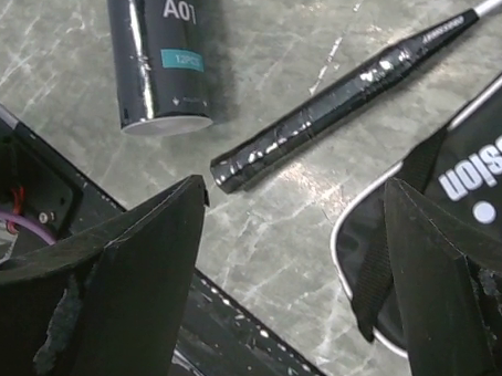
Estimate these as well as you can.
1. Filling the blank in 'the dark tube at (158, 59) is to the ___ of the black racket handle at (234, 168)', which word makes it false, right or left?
right
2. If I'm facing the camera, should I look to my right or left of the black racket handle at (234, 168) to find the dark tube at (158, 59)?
right
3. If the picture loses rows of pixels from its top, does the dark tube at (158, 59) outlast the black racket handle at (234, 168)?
no
